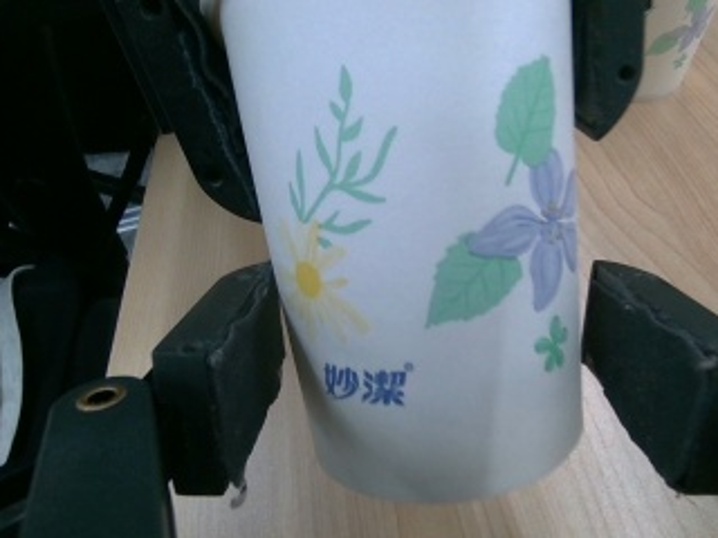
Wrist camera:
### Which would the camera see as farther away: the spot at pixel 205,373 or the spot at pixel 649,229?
spot at pixel 649,229

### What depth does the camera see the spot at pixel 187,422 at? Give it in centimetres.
6.6

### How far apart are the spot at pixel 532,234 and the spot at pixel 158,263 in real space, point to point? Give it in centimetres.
23.6

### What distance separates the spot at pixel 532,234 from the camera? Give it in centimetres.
6.1

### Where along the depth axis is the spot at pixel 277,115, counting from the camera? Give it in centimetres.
6.0

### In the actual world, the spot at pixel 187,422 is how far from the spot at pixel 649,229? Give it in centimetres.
20.8

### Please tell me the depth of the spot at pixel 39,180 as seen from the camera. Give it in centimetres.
37.8

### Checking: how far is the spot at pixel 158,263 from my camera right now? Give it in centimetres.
26.1

